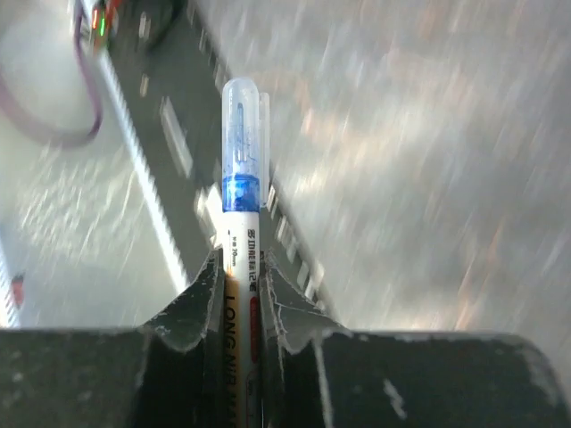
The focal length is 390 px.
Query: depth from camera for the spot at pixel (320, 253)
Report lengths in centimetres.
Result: Roughly 27 cm from the viewpoint.
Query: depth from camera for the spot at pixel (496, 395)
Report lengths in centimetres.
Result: Roughly 3 cm from the viewpoint.
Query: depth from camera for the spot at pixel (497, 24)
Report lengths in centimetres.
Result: Roughly 21 cm from the viewpoint.
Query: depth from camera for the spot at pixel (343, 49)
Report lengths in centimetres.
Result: Roughly 26 cm from the viewpoint.
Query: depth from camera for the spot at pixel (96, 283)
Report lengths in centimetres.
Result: Roughly 41 cm from the viewpoint.
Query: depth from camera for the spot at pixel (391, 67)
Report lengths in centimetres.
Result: Roughly 24 cm from the viewpoint.
